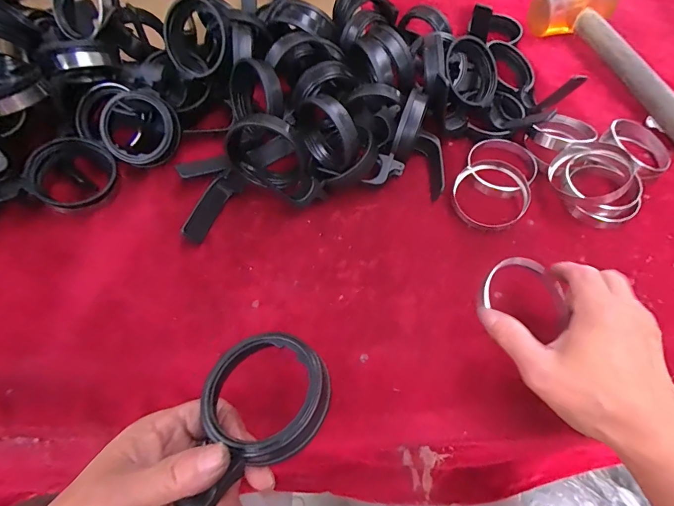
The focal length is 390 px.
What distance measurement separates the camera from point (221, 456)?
194 mm

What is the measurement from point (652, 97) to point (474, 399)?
0.407 m

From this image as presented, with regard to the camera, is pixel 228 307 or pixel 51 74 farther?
pixel 51 74

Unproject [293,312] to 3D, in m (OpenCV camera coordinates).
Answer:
(-0.036, 0.051, 0.338)

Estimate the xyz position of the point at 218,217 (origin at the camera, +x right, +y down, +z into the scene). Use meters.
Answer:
(-0.114, -0.034, 0.393)

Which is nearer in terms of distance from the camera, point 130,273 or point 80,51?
point 130,273

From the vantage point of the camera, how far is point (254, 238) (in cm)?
38.3

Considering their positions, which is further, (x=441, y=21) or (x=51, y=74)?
(x=441, y=21)

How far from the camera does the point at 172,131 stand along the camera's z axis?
40.4 cm

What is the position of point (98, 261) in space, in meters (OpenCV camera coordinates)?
(-0.222, 0.008, 0.387)

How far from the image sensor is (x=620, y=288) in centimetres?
24.2

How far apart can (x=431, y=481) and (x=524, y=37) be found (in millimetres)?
560

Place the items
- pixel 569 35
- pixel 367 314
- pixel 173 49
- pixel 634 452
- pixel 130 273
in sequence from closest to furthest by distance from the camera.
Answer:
pixel 634 452, pixel 367 314, pixel 130 273, pixel 173 49, pixel 569 35

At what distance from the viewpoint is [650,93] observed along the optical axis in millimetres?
420

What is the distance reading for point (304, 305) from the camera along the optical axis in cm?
34.0

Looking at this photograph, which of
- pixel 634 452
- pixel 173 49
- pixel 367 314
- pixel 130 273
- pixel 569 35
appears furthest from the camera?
pixel 569 35

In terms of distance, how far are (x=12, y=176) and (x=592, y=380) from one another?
0.507 metres

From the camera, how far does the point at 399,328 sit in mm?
323

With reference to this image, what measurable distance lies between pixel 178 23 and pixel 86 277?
0.264 m

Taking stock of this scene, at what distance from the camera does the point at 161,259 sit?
14.81 inches

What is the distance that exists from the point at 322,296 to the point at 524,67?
38.1 centimetres

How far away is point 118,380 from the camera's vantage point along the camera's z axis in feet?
1.074

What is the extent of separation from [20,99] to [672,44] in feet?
2.539
